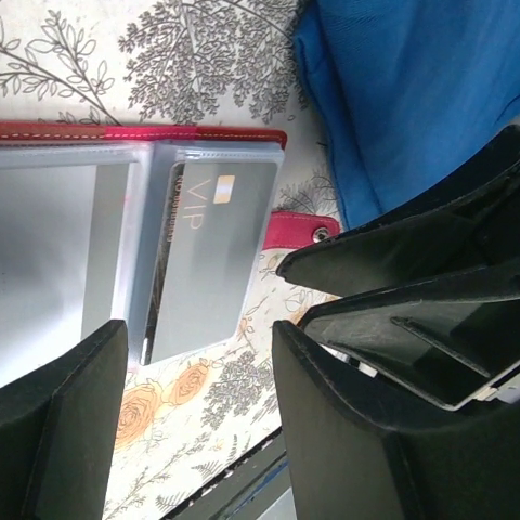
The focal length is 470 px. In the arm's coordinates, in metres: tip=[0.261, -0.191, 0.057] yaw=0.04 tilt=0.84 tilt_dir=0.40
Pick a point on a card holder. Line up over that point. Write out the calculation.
Card holder: pixel (50, 260)
Spot straight below the gripper: (129, 276)
Offset right in the picture ≈ -0.028 m
Offset up in the picture ≈ 0.021 m
Picture right, in the arm's axes = (cos(yaw), sin(yaw)) = (cos(0.04), sin(0.04)) = (0.999, 0.040)
Picture up, in the arm's axes = (-sin(yaw), cos(yaw)) = (-0.040, 0.999)
Move = offset right · picture right + offset up · picture up = -0.028 · (0.999, 0.040) + 0.021 · (-0.040, 0.999) = (-0.029, 0.020) m
New position = tip + move = (0.261, -0.191) + (-0.029, 0.020) = (0.232, -0.171) m
Length of the move = √((-0.029)² + 0.020²) = 0.035 m
Lined up already (within 0.02 m)? 0.035 ≥ 0.02, so no
